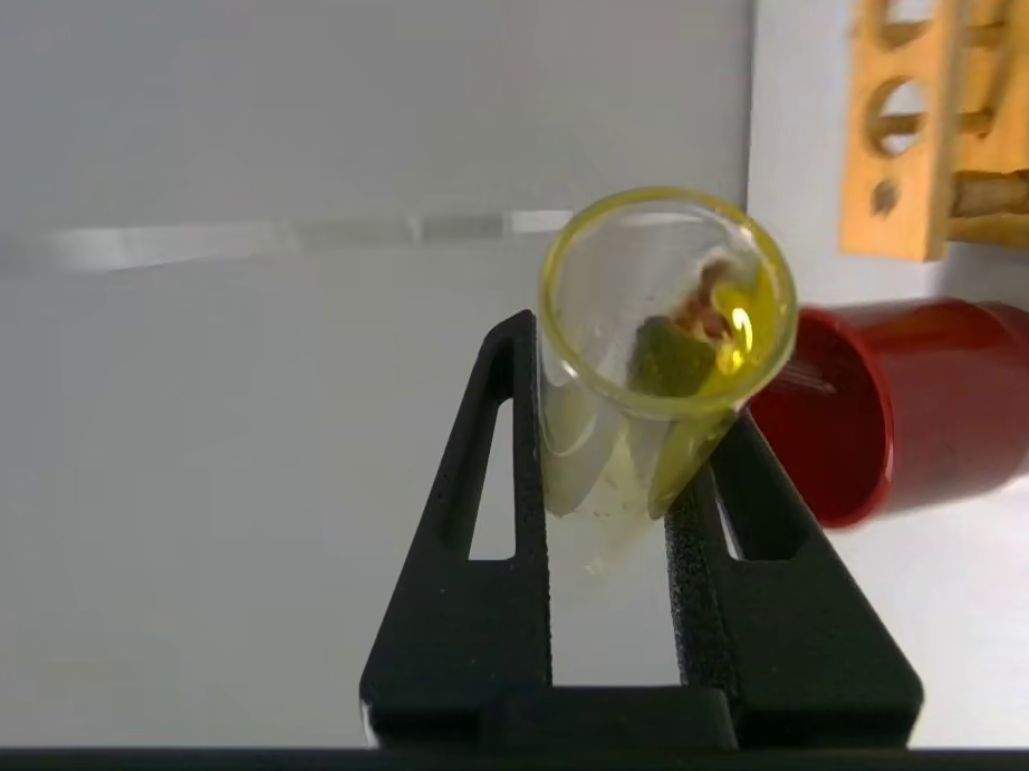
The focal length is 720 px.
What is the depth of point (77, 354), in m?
0.364
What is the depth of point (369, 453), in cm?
41.9
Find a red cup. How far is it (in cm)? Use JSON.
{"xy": [916, 410], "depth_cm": 22.8}
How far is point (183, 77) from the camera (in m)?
0.343
